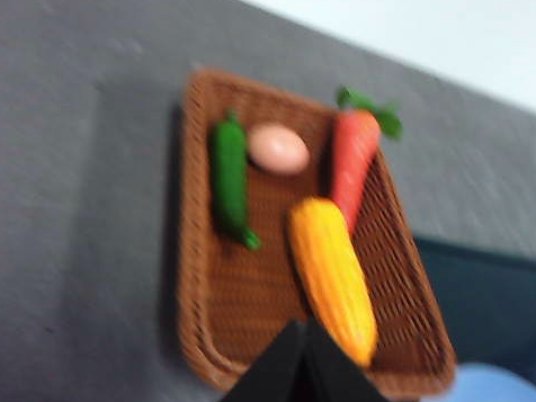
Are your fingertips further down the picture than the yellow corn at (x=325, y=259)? yes
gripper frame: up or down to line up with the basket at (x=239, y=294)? down
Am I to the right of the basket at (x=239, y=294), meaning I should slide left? yes
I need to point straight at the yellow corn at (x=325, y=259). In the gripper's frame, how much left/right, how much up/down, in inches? right 0.6 in / down 3.9 in
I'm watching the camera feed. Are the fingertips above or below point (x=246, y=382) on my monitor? above
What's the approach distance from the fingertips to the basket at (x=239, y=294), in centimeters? approximately 23.4 cm
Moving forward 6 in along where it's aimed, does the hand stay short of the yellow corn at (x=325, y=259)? yes
